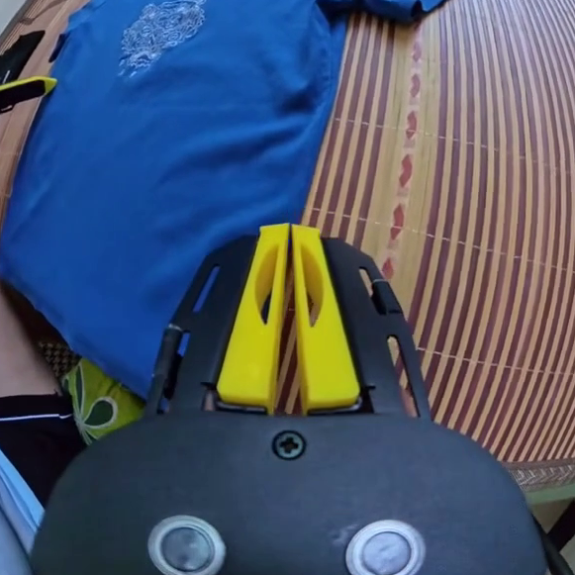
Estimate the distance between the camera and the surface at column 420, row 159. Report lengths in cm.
The photo places the surface at column 420, row 159 at a depth of 23.9 centimeters.
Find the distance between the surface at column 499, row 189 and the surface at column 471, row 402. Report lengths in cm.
Taking depth into account, the surface at column 499, row 189 and the surface at column 471, row 402 are 21.1 centimeters apart.
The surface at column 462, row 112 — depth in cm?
The scene depth at the surface at column 462, row 112 is 22.0 centimeters.
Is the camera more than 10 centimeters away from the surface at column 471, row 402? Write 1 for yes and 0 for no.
1
